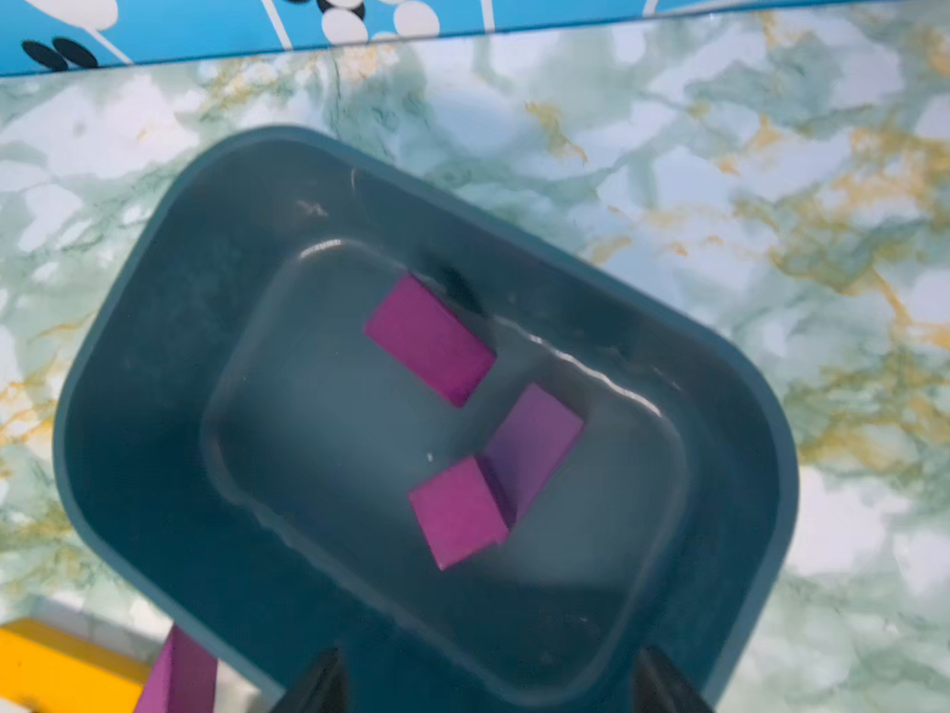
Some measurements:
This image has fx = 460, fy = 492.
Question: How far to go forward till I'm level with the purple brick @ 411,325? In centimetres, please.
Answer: about 12.4 centimetres

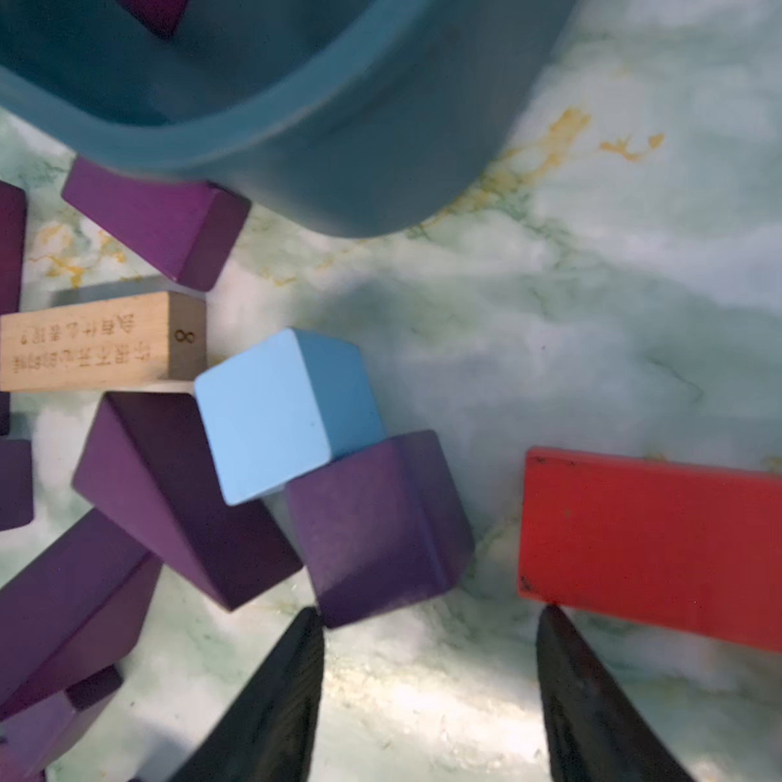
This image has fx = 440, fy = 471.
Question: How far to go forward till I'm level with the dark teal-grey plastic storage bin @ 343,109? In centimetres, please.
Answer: about 0.5 centimetres

